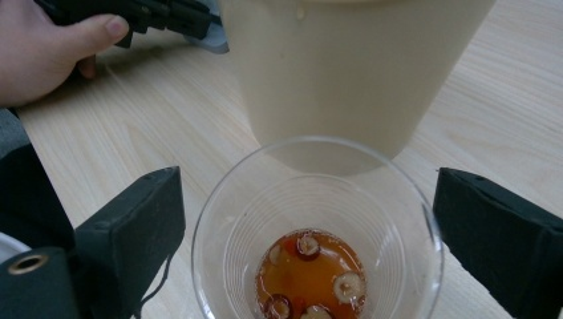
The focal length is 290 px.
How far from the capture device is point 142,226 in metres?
0.070

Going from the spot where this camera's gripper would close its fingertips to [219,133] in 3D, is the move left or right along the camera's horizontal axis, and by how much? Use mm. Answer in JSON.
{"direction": "left", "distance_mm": 58}

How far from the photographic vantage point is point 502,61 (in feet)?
0.860

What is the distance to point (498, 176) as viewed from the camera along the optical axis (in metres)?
0.195

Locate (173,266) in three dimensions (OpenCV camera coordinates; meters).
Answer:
(-0.063, 0.063, 0.169)

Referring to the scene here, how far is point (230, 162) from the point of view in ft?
0.697

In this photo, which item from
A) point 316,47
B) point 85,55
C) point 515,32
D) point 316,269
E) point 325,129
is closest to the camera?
point 316,269

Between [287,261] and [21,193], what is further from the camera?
[21,193]

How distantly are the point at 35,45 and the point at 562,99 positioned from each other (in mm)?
413

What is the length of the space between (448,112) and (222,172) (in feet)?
0.602

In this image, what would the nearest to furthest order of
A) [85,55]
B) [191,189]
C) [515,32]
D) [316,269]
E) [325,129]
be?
[316,269] → [325,129] → [191,189] → [85,55] → [515,32]

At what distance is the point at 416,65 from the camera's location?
0.432 feet

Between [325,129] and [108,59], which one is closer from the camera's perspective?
[325,129]

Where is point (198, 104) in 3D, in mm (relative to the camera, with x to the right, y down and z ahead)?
(-72, -48, 251)

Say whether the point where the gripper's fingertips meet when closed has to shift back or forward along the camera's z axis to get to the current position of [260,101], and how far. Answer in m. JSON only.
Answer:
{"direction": "forward", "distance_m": 0.061}

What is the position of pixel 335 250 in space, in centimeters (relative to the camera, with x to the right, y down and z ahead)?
(1.9, 3.1, 9.8)

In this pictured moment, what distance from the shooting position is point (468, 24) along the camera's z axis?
4.90 inches

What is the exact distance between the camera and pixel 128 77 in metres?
0.277

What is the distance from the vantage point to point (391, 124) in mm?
166

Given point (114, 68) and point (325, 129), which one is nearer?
point (325, 129)

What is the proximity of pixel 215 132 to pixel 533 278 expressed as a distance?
20.5 cm

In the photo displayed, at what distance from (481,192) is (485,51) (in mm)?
266

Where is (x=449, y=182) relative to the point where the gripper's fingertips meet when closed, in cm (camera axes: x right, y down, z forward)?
(4.2, 0.1, -2.5)

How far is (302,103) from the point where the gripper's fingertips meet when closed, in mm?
53

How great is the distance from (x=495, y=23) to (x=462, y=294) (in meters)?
0.286

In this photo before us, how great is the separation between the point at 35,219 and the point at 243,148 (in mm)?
147

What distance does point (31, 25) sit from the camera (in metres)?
0.212
